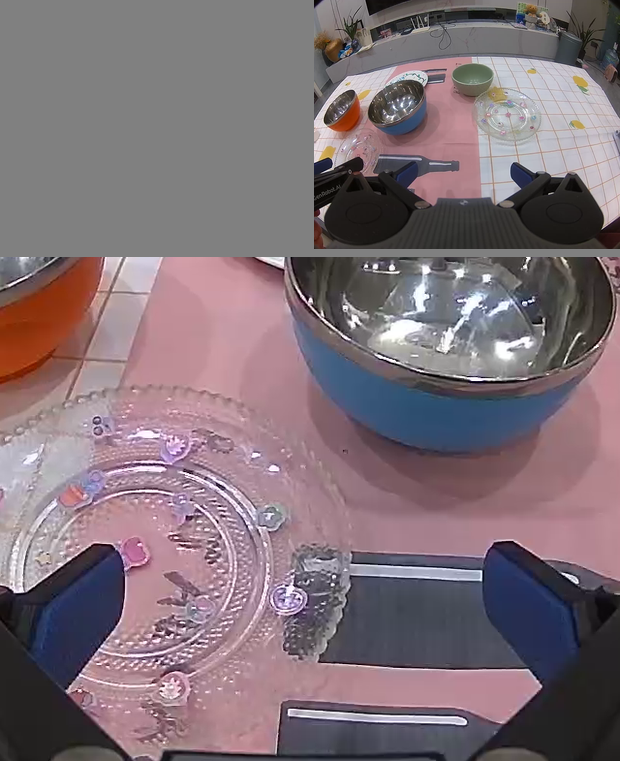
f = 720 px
The estimated depth of the larger blue steel bowl located at (446, 315) from the camera is 29.4 centimetres.
Looking through the camera, the surface at (141, 735) is about 22.1 centimetres away.
The vector from the larger blue steel bowl located at (446, 315) to the surface at (32, 482) has a length of 18.2 centimetres.
The direct distance between the surface at (560, 638) and the surface at (404, 562) works out to 15.1 centimetres.
Straight-line distance, the surface at (115, 357) to the surface at (46, 727): 26.7 centimetres.
Seen from the camera, the surface at (560, 638) lies at a depth of 11.1 centimetres.
Between the surface at (115, 357) and the surface at (46, 727), the nearer to the camera turns out to be the surface at (46, 727).
The estimated distance from the surface at (291, 365) to the surface at (141, 735) is 17.3 centimetres.
